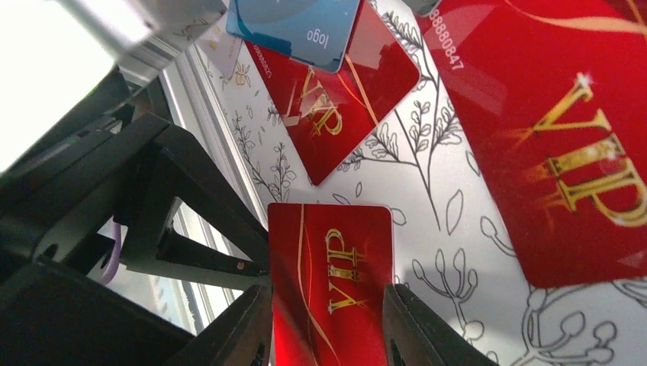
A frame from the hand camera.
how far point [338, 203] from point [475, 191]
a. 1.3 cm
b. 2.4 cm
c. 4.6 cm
c.
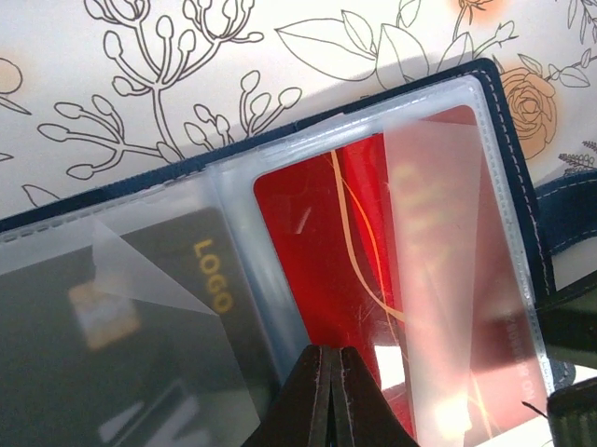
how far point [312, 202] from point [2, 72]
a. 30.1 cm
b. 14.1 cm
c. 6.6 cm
c.
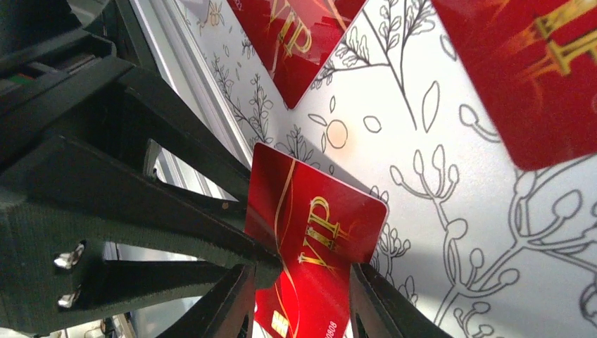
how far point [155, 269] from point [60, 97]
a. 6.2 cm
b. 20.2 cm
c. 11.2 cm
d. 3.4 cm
a.
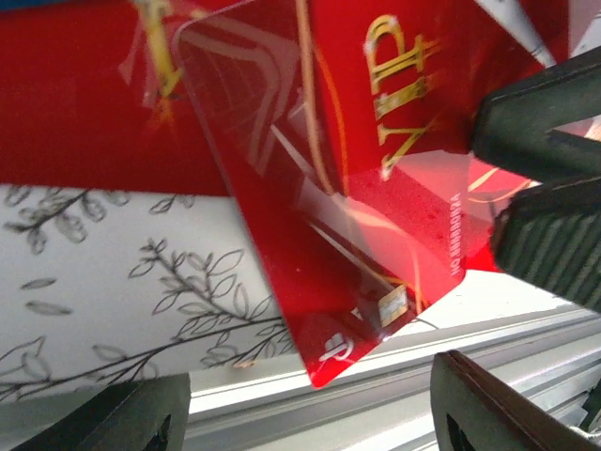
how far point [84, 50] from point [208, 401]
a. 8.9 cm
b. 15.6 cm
a.
